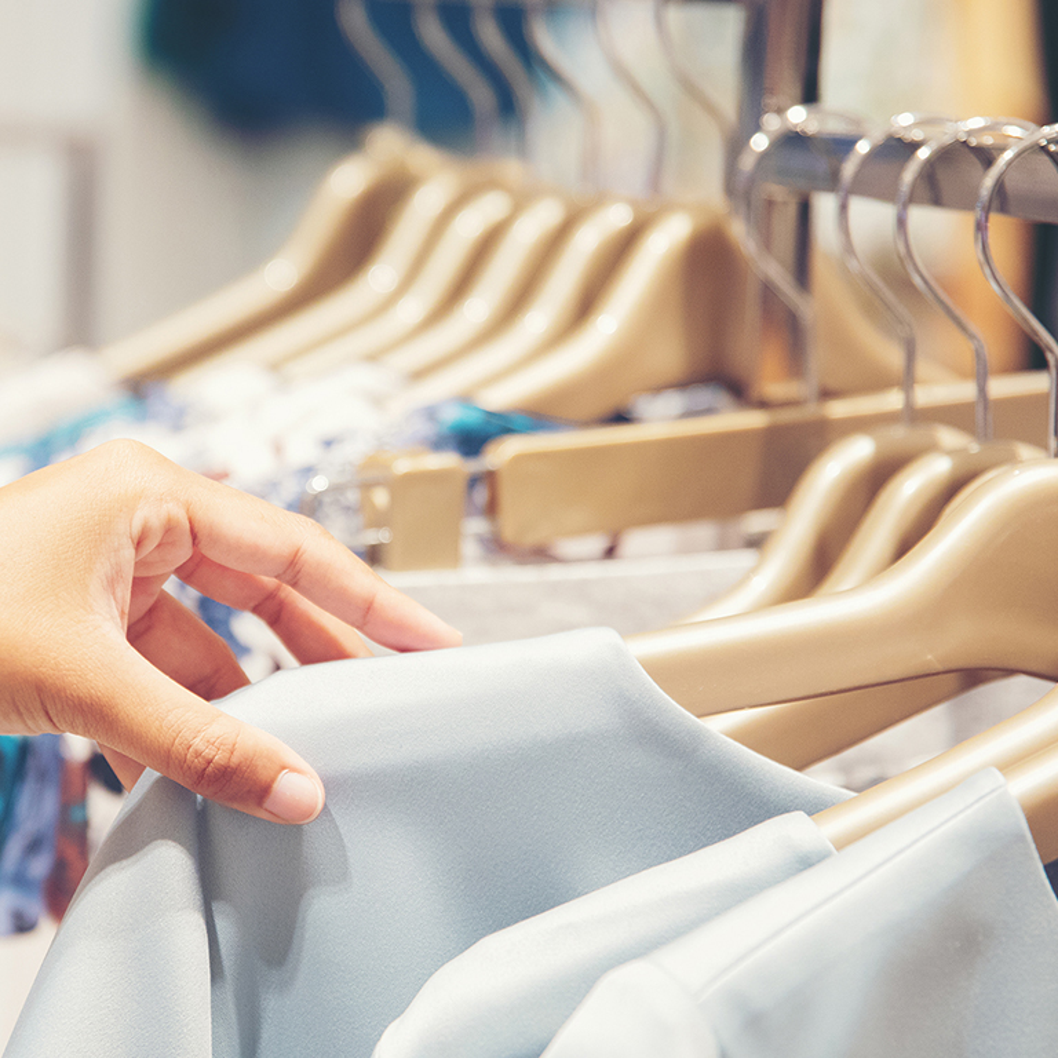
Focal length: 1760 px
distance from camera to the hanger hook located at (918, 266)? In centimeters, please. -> 60.2 cm, roughly.
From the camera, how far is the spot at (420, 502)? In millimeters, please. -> 644 mm, roughly.
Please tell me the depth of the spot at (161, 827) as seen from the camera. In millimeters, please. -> 431 mm or so.
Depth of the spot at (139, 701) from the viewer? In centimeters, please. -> Around 43.6 cm.
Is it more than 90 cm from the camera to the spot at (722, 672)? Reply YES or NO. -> NO.
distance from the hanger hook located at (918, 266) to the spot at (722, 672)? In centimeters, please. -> About 19.4 cm apart.
